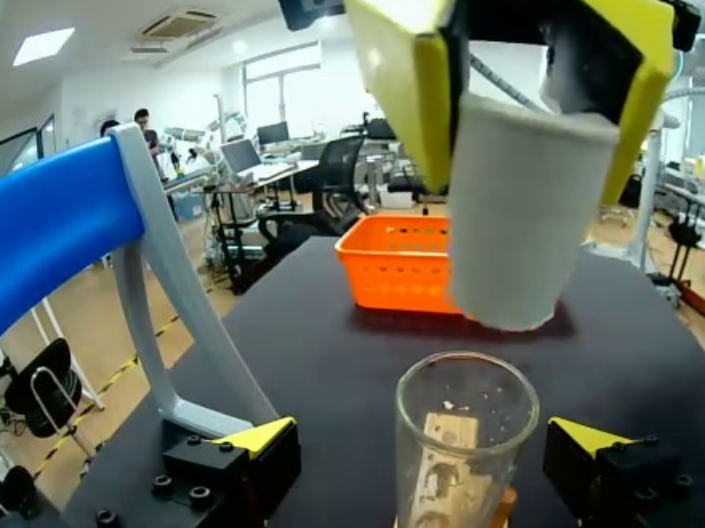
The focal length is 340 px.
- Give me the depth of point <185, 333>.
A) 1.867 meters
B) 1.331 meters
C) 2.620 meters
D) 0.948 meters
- A) 1.867 meters
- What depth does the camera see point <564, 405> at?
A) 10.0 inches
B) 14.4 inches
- A) 10.0 inches
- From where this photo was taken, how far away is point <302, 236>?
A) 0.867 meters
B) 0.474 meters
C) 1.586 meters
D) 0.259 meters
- C) 1.586 meters
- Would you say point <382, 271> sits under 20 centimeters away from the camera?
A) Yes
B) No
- B) No
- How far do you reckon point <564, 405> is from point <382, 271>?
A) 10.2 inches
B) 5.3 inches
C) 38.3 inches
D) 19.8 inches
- A) 10.2 inches
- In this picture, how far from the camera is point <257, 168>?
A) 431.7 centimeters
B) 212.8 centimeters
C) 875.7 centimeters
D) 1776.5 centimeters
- B) 212.8 centimeters
